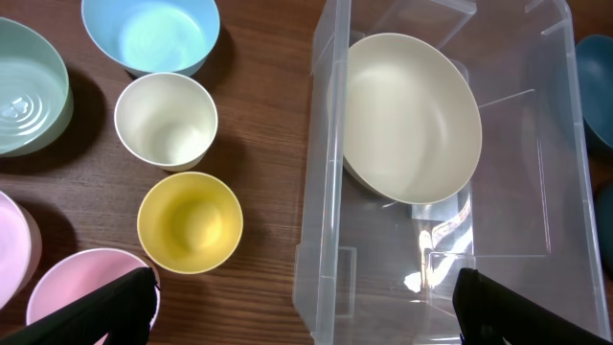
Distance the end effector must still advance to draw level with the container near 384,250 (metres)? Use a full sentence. Projected onto the approach axis, the distance from the fingertips to the container near 384,250 comes to 0.219 metres.
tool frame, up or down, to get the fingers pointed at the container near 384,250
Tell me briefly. Move the gripper down.
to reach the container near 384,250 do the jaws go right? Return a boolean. True
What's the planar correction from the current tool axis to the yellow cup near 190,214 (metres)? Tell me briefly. Move 0.117 metres to the left and 0.100 metres down.
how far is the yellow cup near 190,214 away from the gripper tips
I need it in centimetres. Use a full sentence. The Euclidean distance from the gripper fingertips to the yellow cup near 190,214 is 24.3 centimetres.
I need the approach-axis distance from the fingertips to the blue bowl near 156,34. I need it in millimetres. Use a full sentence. The approach-axis offset between the TCP and the blue bowl near 156,34 is 294 millimetres.
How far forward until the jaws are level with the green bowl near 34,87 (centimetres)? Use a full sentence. Along the tool axis, the green bowl near 34,87 sits beyond the tool tip by 22.4 centimetres.
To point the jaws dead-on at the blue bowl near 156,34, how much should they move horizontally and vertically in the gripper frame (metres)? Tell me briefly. Shift 0.164 metres to the left and 0.060 metres up.
